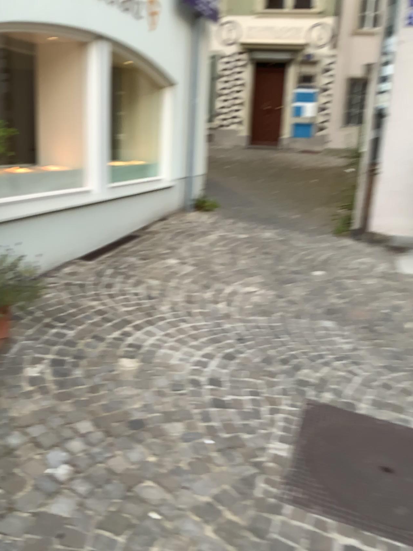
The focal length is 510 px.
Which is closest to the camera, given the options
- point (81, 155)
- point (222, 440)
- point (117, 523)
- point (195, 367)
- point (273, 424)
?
point (117, 523)

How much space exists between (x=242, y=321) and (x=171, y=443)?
142 centimetres

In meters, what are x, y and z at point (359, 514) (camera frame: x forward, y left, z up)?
(2.01, -0.59, -0.92)

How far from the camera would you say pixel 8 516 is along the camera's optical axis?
1796mm

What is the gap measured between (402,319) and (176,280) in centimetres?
177

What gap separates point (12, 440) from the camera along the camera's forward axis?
84.9 inches

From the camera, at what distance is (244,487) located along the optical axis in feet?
6.81

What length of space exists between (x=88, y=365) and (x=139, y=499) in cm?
100

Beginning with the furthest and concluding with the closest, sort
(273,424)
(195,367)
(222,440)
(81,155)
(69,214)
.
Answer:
(81,155), (69,214), (195,367), (273,424), (222,440)

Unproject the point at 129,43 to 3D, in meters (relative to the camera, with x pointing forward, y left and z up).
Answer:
(4.71, 0.71, 2.15)

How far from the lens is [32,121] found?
4642mm

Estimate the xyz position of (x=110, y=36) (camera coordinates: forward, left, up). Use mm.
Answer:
(4368, 826, 2057)

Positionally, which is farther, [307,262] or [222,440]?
[307,262]

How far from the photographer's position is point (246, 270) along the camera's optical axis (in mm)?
4559

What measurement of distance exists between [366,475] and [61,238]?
2934 mm

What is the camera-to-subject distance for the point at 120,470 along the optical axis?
2082mm

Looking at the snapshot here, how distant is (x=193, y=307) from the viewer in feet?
12.2

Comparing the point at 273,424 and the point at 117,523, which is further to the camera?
the point at 273,424

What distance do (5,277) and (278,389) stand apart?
159cm

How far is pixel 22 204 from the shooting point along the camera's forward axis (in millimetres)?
3715

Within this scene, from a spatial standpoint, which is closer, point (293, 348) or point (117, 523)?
point (117, 523)

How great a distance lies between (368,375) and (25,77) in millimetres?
3616

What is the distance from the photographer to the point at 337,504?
80.6 inches
